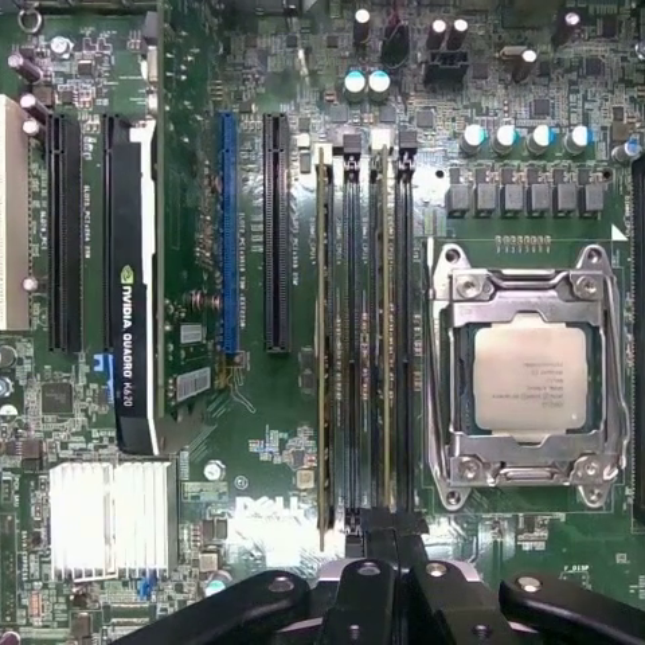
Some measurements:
Which is closer to the camera if you compare the silver heatsink at pixel column 113, row 518 and the black graphics card at pixel column 133, row 294?
black graphics card
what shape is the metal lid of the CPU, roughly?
It's roughly square with rounded corners.
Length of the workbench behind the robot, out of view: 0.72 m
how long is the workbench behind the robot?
The workbench is 0.72 m long.
Does the silver heatsink at pixel column 113, row 518 measure less than 11 cm from side to side? Return a boolean.
True
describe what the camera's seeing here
A top-down view of a green computer motherboard with a graphics card, memory modules, a CPU in its socket and a finned heatsink, with a black gripper reaching in from the bottom edge.
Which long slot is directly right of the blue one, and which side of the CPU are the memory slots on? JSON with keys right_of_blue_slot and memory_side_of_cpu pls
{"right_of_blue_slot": "black slot", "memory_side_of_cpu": "left"}
